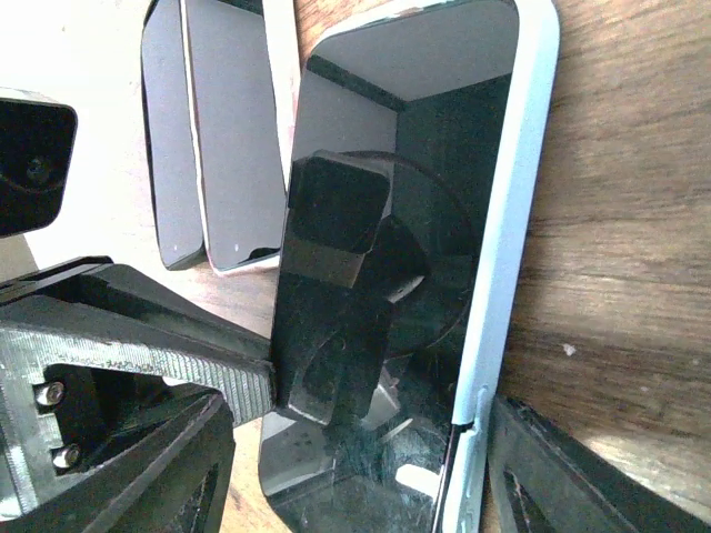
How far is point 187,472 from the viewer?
0.07 m

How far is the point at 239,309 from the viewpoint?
0.674 ft

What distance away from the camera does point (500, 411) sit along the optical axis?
3.51 inches

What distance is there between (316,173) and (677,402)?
9.1 centimetres

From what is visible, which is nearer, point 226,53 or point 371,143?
point 371,143

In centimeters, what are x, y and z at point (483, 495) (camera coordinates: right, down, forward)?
(3.1, 5.4, 10.1)

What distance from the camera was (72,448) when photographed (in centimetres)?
12.8

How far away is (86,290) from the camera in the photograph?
0.15 meters

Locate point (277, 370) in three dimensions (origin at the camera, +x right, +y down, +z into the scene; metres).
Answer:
(-0.024, 0.033, 0.136)

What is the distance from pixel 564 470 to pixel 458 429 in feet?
0.08

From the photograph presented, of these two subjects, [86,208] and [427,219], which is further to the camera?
[86,208]

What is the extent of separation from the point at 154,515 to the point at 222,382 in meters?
0.07

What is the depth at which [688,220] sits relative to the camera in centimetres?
7.0

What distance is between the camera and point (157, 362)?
0.12 metres

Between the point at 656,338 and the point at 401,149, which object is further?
the point at 401,149

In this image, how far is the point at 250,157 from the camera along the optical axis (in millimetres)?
168

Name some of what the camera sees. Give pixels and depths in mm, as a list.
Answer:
- light-blue phone case (504, 254): 83 mm

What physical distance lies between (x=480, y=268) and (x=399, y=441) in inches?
1.76
